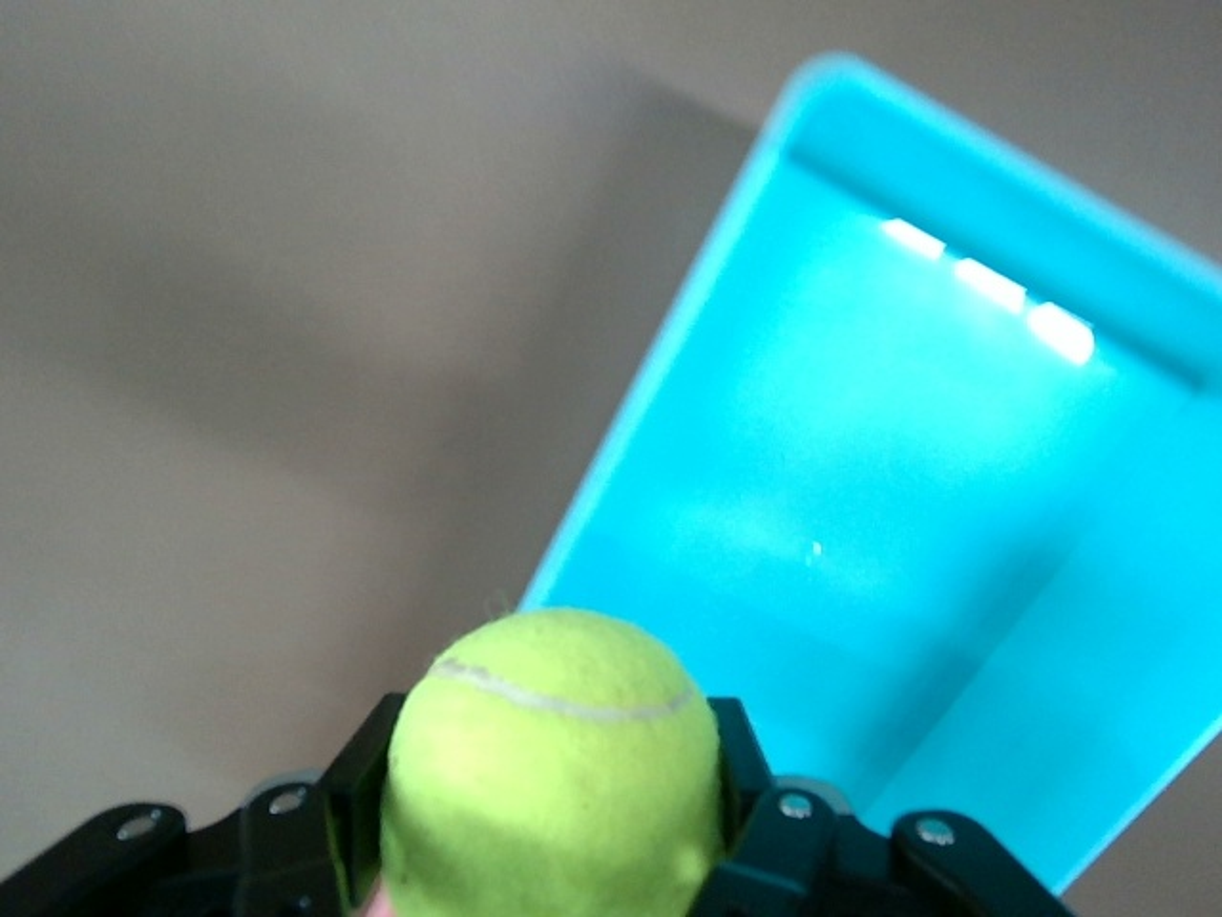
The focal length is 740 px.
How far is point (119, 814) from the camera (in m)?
0.109
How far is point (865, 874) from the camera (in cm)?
10.4
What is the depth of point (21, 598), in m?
0.373
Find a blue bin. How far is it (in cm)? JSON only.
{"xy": [902, 486], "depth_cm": 35.1}
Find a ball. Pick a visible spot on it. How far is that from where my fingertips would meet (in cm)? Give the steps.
Where the fingertips would meet: at (566, 730), depth ≈ 16.4 cm
Ball: at (554, 778), depth ≈ 11.7 cm
Ahead = object depth - fingertip depth = 11.7 - 16.4 = -4.7 cm
Right of the fingertips ≈ 0.1 cm
Down from the fingertips ≈ -1.0 cm
Straight-line distance = sqrt(ahead^2 + right^2 + down^2) = sqrt((-4.7)^2 + 0.1^2 + (-1.0)^2) = 4.8 cm
